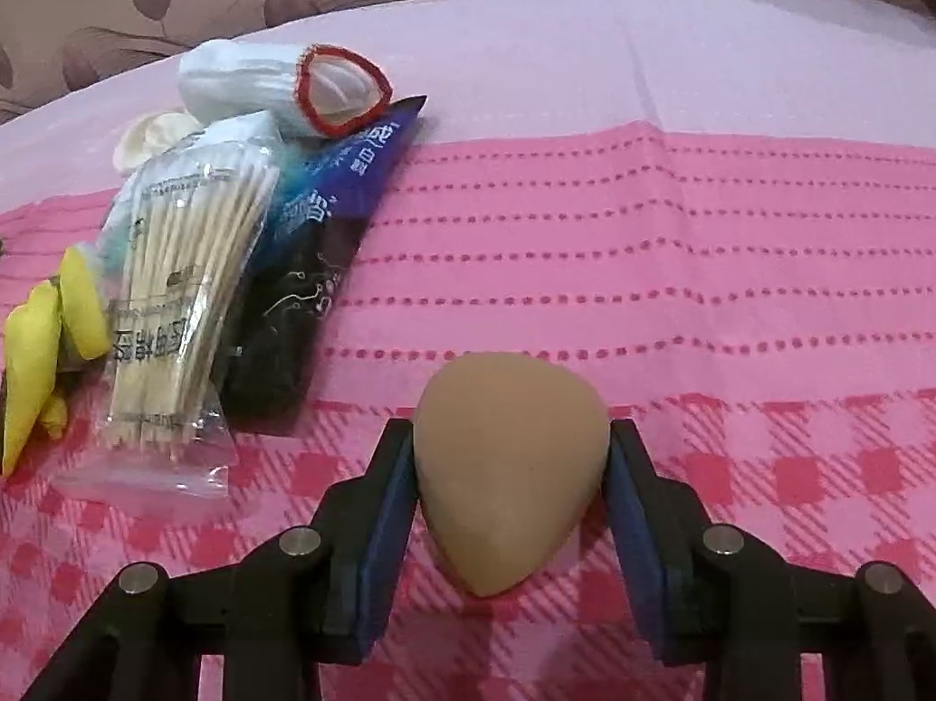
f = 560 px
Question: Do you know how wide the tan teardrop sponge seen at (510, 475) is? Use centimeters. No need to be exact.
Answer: 4 centimeters

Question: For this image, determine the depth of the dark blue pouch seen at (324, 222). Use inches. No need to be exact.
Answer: 7 inches

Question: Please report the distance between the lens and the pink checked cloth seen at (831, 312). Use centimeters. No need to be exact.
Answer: 15 centimeters

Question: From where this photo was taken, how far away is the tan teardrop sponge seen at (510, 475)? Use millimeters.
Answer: 98 millimeters

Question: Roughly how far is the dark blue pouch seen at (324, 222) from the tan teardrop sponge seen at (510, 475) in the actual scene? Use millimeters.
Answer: 122 millimeters

